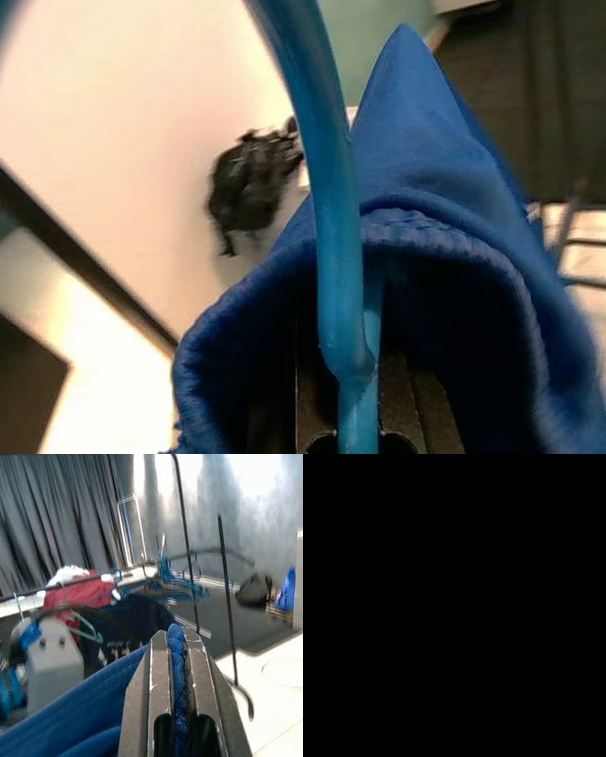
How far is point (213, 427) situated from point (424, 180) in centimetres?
7.0

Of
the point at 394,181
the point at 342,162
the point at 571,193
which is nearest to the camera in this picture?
the point at 342,162

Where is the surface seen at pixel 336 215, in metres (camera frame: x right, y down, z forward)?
(0.004, -0.002, 0.061)

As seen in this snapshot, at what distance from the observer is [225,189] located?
0.98 m

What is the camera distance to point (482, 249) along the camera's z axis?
7.3 centimetres

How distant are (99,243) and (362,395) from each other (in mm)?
1009

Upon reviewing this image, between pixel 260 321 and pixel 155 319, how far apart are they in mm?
1106

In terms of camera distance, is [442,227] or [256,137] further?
[256,137]

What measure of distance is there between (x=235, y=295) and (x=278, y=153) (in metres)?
1.00

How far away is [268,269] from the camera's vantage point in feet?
0.23

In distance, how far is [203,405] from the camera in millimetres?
69

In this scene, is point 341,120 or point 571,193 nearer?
point 341,120

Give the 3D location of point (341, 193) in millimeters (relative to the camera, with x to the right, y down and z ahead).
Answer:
(5, -4, 61)

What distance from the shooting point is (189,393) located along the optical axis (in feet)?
0.23

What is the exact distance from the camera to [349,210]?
0.06 meters

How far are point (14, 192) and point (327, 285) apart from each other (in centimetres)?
97.5

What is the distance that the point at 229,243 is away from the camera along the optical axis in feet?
3.64

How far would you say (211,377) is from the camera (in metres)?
0.07

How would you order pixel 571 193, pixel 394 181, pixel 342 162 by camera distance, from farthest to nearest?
pixel 571 193 > pixel 394 181 > pixel 342 162

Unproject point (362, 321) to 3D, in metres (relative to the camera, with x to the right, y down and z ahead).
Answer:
(0.008, 0.013, 0.063)

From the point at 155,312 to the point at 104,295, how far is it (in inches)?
5.00

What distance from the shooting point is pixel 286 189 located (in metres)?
1.01
